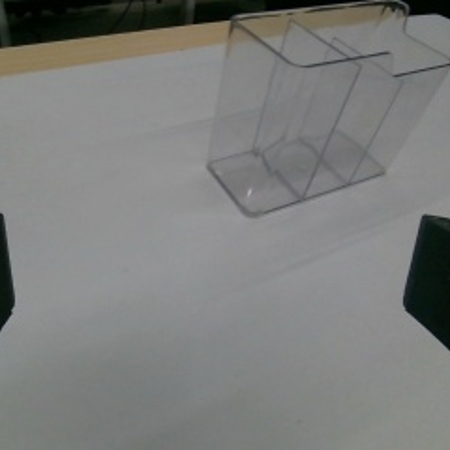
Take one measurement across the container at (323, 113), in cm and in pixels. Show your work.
True size ~ 13.4 cm
Edges: (216, 119), (433, 95)
Size in pixels = sqrt((433 - 216)**2 + (119 - 95)**2) = 218 px
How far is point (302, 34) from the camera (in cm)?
22.8
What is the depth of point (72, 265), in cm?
22.4
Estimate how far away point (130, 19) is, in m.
1.898
